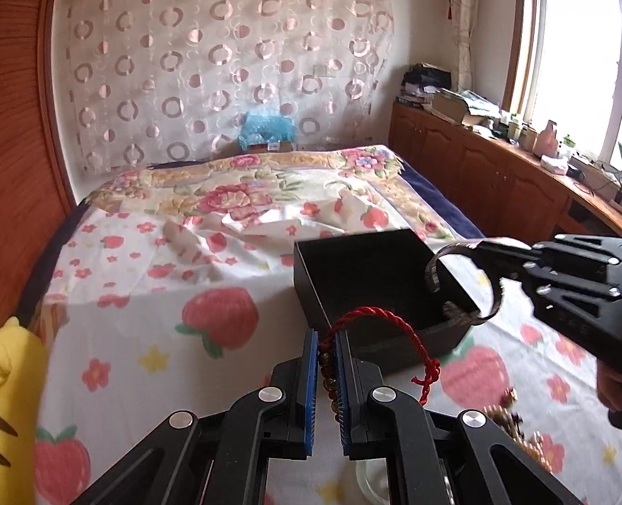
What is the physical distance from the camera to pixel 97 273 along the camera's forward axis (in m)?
0.59

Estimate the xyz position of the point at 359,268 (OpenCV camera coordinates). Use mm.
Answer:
(50, 17, 297)

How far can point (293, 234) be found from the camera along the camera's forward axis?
763 millimetres

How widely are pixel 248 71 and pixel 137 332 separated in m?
1.88

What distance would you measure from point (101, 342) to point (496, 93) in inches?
88.36

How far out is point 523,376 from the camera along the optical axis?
20.8cm

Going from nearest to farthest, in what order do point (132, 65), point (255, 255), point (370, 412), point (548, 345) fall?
1. point (370, 412)
2. point (548, 345)
3. point (255, 255)
4. point (132, 65)

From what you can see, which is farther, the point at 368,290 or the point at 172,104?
the point at 172,104

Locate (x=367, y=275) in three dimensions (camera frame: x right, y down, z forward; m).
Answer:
(0.060, 0.024, 0.301)

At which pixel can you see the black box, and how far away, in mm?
[373,270], 302 mm

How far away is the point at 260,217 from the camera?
33.31 inches

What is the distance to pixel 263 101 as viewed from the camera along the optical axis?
69.71 inches

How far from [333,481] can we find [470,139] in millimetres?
1722

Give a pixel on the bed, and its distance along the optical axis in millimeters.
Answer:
(148, 322), 248 millimeters

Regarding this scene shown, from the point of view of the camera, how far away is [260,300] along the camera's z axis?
28.3 centimetres

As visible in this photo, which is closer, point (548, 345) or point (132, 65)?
point (548, 345)

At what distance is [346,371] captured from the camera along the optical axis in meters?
0.09

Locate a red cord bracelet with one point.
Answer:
(385, 322)

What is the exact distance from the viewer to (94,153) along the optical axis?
1507mm
